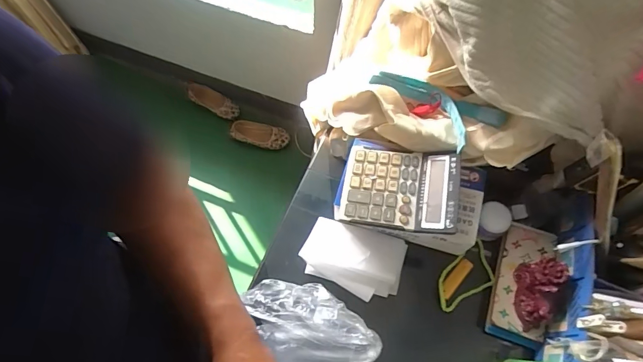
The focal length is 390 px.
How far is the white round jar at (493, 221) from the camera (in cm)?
64.1
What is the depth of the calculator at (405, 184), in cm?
59.9
